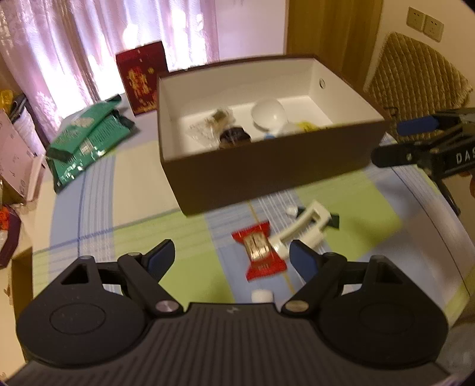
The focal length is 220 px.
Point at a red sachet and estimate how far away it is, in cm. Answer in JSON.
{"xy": [266, 263], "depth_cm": 25.3}
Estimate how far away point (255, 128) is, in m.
0.42
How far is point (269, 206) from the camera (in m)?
0.33
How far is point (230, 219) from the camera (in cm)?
31.6
